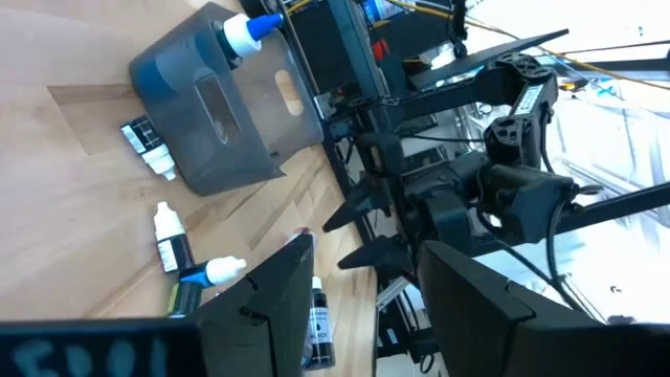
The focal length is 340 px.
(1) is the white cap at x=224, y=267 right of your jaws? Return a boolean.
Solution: False
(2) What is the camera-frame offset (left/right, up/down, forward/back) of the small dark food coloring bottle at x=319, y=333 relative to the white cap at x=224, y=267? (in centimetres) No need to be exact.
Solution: 5 centimetres right, 8 centimetres down, 10 centimetres forward.
